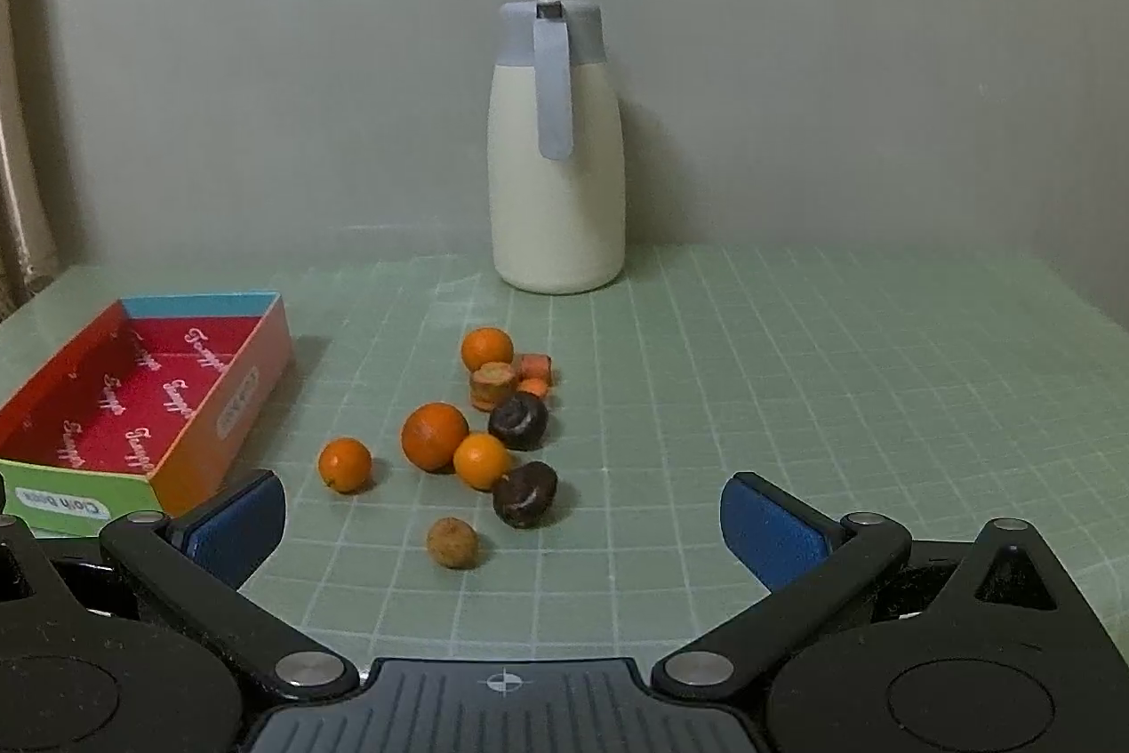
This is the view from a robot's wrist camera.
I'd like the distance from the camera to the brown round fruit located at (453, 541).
326 millimeters
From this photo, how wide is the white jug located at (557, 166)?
125 millimeters
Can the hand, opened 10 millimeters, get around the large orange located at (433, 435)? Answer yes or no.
No
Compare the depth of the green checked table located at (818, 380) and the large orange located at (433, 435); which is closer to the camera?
The large orange
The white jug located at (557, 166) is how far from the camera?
565 millimeters
